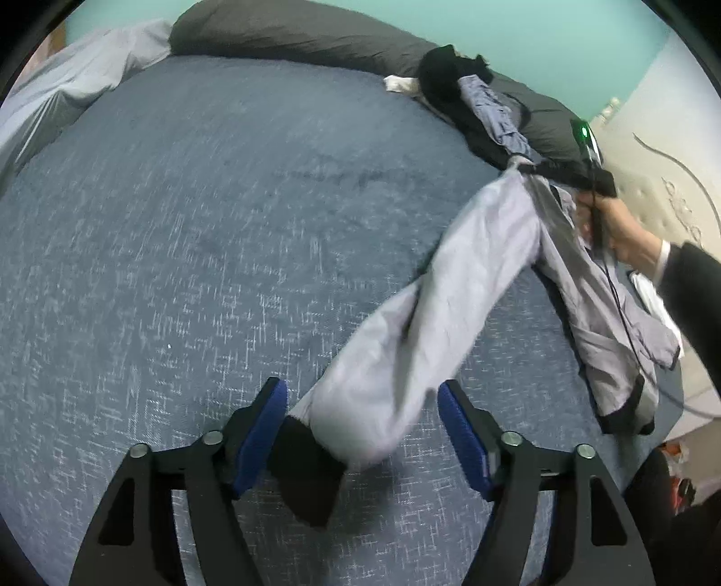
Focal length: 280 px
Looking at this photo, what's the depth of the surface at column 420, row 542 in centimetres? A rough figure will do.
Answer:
14
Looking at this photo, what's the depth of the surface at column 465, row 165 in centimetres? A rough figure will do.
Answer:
42
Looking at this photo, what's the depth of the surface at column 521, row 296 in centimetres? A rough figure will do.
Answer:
30
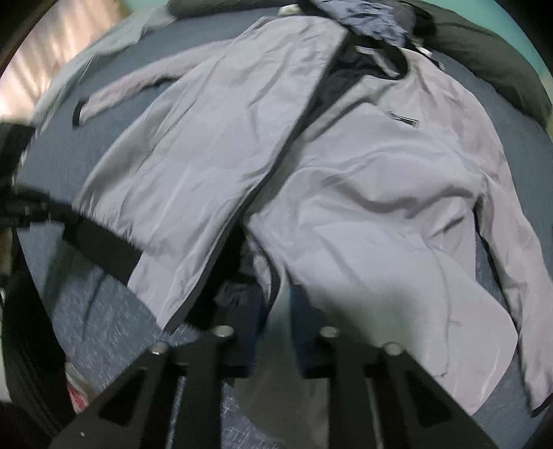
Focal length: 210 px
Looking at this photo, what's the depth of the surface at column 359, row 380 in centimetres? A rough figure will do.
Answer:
5
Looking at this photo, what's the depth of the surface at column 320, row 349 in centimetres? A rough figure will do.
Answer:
7
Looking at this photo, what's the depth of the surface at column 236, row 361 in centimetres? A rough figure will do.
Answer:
7
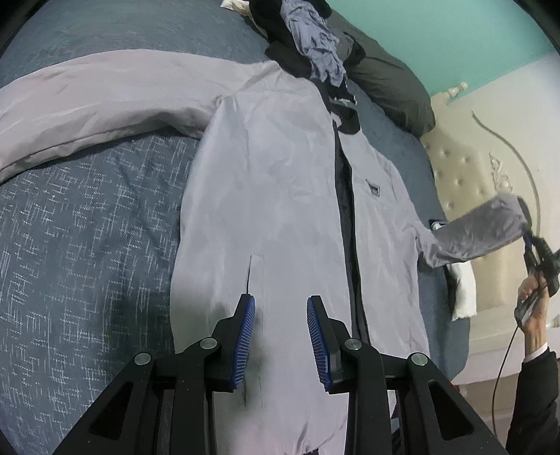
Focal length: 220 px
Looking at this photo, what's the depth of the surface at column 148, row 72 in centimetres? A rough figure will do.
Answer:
17
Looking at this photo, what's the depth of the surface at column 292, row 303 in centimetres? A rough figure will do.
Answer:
21
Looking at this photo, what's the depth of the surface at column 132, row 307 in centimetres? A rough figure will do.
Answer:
13
